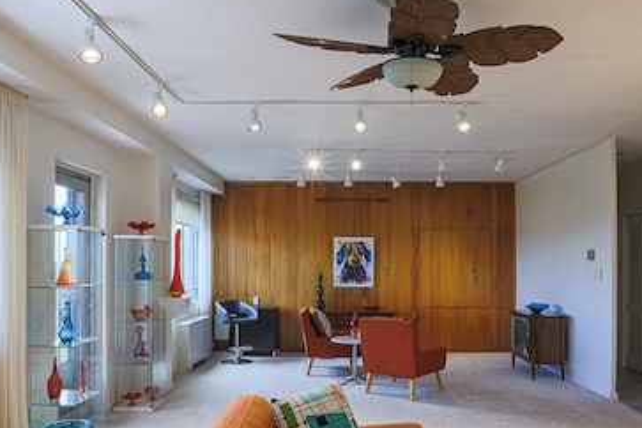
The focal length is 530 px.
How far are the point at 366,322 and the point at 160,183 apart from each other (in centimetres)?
269

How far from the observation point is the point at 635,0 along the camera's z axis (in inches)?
112

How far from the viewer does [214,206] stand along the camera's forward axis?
346 inches

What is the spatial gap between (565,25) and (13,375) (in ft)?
13.0

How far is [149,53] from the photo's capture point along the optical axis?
3622 mm

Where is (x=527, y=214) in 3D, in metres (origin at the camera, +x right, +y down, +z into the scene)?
(3.21, 0.04, 8.14)

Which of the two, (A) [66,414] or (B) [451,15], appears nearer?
(B) [451,15]

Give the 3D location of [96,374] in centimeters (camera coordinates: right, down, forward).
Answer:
(-188, 136, 440)

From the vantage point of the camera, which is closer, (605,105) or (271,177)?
(605,105)

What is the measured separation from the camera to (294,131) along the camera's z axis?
5580 mm

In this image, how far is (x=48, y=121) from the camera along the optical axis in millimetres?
4256

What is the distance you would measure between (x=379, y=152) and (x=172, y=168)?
2456 millimetres

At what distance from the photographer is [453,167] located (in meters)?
7.44

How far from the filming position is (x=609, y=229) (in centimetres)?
556

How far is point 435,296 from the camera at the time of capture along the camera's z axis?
334 inches

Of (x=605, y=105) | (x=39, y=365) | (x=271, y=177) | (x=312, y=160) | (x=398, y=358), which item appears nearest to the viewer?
(x=39, y=365)

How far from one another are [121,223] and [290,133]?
1969 millimetres

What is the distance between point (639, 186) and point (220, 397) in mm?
5887

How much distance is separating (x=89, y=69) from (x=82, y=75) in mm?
138

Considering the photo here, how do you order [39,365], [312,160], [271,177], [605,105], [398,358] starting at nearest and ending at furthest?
[39,365] → [605,105] → [398,358] → [312,160] → [271,177]

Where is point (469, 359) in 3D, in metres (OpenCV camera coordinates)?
(2.24, 2.20, 7.69)

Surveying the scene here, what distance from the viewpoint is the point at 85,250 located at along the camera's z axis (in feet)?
13.6

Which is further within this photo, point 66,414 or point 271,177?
point 271,177
